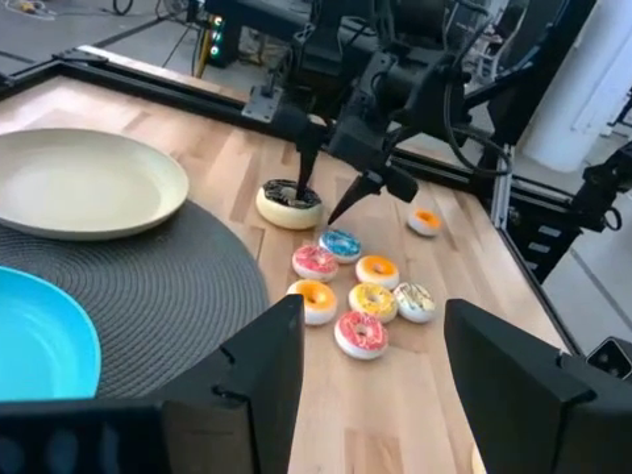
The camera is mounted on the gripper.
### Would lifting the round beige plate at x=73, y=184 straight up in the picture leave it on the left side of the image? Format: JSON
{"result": "yes"}

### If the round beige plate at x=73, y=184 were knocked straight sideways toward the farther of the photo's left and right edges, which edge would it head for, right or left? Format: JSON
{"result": "right"}

